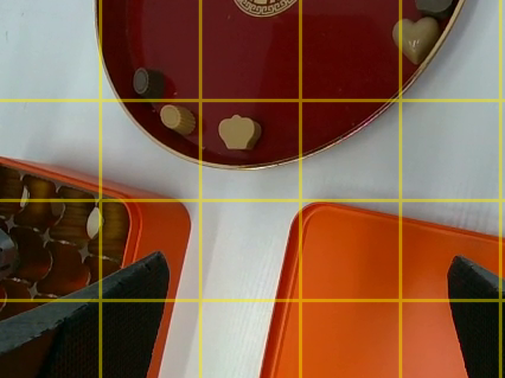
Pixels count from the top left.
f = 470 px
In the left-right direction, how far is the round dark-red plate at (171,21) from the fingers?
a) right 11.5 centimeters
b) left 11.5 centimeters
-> b
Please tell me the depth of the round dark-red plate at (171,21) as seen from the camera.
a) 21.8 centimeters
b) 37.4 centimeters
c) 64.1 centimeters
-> b
